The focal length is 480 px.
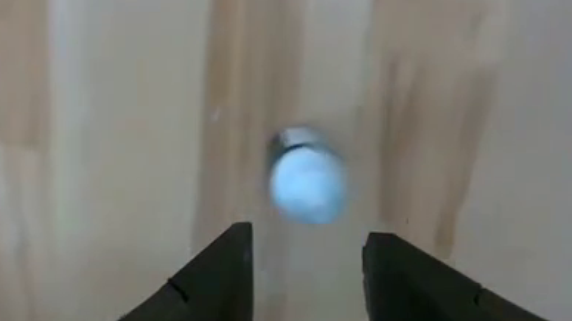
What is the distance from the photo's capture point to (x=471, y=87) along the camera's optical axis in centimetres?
15.1

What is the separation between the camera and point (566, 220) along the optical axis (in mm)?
170

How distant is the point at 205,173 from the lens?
149mm

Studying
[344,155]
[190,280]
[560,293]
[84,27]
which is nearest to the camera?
[190,280]

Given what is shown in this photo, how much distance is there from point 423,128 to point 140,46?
0.296ft

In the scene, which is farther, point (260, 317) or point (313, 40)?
point (260, 317)

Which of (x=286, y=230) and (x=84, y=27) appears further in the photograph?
(x=286, y=230)

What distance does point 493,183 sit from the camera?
16.2cm

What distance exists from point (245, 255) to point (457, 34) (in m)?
0.10

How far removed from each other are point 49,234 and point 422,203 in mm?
122

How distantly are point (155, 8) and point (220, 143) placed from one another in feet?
0.14

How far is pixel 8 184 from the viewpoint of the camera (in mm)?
143

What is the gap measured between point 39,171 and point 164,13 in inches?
2.42

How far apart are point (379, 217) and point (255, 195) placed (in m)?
0.04

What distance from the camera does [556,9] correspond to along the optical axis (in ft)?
0.48

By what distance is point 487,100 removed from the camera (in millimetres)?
153

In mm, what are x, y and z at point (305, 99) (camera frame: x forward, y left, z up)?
(146, -6, 19)

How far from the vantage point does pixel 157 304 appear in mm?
67

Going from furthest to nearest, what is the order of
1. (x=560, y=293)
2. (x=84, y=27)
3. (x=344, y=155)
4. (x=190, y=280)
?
(x=560, y=293) → (x=344, y=155) → (x=84, y=27) → (x=190, y=280)

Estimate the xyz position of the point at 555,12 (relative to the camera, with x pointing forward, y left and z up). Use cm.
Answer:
(14.7, -8.2, 4.5)

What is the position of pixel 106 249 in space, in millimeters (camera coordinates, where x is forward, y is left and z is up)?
(153, 58, -29)

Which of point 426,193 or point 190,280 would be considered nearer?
point 190,280

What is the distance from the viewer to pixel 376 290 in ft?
0.32
